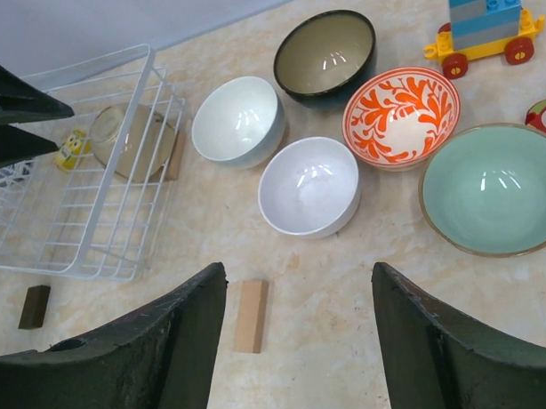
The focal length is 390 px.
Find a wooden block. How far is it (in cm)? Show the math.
Location: (252, 310)
Endpoints: (246, 352), (255, 280)
Size in the image = √((255 - 246)² + (352 - 280)²) = 73 px
True size ≈ 7.4 cm
Distance = focal length × true size / size in the image = 390 × 7.4 / 73 = 39.5 cm
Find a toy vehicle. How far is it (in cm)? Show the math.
Location: (490, 28)
Endpoints: (437, 39), (534, 39)
Size in the image = 534 - 437 = 97 px
True size ≈ 9.8 cm
Distance = focal length × true size / size in the image = 390 × 9.8 / 97 = 39.4 cm
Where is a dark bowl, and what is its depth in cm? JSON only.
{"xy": [325, 58], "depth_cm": 47.7}
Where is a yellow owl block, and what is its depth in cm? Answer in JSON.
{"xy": [76, 146], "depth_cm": 64.3}
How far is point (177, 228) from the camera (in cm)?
51.0
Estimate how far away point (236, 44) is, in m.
0.611
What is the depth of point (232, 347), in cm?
41.4
